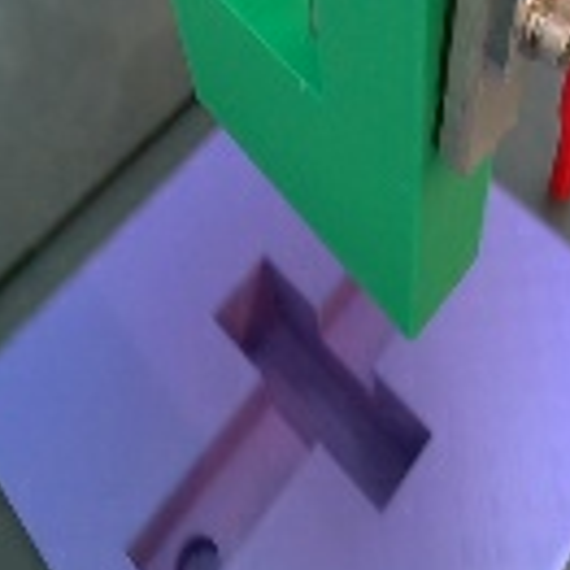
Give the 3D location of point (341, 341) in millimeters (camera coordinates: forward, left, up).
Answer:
(331, -28, -20)

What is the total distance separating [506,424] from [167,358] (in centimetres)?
15.0

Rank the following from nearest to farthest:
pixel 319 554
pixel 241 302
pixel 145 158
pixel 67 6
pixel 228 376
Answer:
pixel 319 554, pixel 228 376, pixel 241 302, pixel 67 6, pixel 145 158

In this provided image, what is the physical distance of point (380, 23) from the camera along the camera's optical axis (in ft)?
0.40

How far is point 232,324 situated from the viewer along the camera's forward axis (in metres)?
0.34

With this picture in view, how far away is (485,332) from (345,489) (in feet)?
0.27

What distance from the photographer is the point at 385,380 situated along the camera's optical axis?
0.30 meters

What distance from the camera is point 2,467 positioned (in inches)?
12.01

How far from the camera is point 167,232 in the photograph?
344 mm

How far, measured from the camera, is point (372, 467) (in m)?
0.33

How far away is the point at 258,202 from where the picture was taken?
0.35 metres

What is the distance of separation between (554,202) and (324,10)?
0.959 ft

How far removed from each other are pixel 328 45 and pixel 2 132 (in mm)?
308

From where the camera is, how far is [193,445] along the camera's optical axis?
29.8 centimetres

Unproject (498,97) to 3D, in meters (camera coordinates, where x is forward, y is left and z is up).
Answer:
(0.125, -0.041, 0.027)

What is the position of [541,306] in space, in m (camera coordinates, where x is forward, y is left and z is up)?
(0.301, -0.117, -0.008)

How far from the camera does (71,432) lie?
0.31 meters

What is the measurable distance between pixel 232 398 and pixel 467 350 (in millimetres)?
104

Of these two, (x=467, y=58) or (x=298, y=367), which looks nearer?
(x=467, y=58)

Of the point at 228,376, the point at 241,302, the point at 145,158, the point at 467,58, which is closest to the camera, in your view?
the point at 467,58

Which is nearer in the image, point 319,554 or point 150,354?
point 319,554

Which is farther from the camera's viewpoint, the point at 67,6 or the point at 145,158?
the point at 145,158

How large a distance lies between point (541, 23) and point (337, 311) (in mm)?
232
